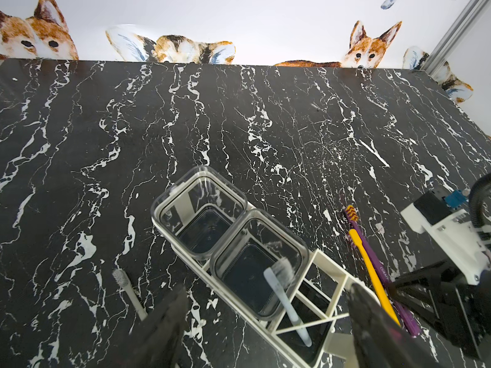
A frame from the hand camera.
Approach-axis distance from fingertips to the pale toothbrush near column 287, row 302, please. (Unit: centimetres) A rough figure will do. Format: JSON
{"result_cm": 5}
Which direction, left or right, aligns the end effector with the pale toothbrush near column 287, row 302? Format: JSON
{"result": "right"}
